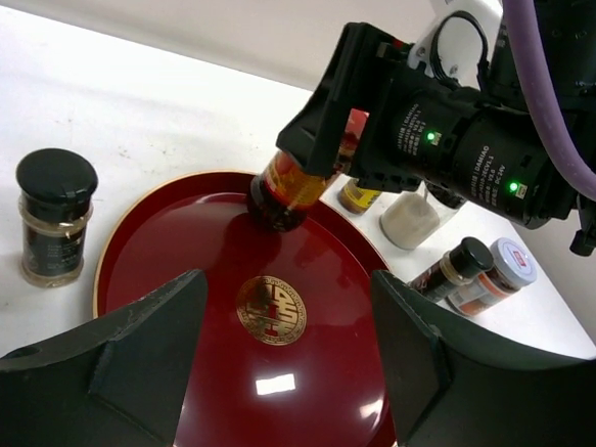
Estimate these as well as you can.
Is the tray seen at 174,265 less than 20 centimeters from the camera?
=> Nope
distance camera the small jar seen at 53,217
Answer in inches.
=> 9.2 inches.
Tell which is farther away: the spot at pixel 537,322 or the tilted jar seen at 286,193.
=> The spot at pixel 537,322, by depth.
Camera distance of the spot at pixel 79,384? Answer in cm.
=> Roughly 6.5 centimeters from the viewpoint.
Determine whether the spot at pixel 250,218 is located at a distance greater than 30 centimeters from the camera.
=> Yep
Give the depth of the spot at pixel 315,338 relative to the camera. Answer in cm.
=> The spot at pixel 315,338 sits about 37.2 centimeters away.
